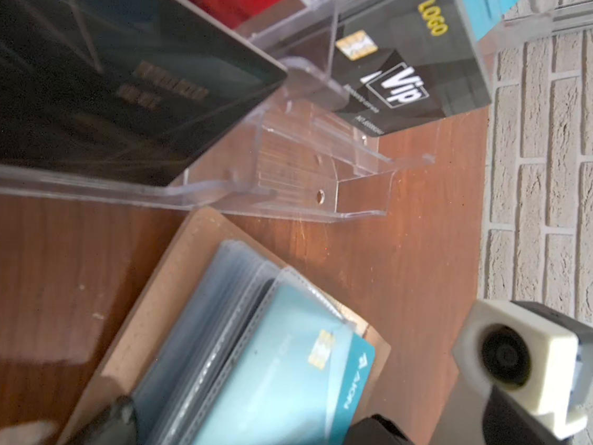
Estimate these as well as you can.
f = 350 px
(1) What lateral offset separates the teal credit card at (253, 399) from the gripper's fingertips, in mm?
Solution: Left: 16 mm.
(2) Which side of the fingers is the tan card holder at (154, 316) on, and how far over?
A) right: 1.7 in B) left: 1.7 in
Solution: B
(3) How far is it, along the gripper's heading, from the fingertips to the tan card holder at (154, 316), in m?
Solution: 0.017 m.
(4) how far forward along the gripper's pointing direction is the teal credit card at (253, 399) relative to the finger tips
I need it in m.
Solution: 0.008 m.
